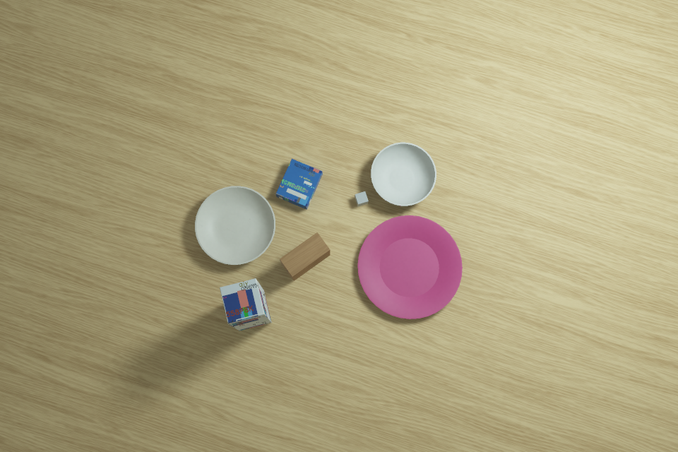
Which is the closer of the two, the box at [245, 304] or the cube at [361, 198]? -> box
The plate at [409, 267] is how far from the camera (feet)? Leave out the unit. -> 5.5
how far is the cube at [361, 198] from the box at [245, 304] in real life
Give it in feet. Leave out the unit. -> 1.2
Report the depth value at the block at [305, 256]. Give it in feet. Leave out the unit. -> 5.2
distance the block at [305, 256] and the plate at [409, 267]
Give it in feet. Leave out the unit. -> 0.7
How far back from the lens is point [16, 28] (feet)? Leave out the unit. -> 5.8
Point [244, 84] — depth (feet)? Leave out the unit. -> 5.7
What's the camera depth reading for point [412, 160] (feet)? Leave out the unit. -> 5.6
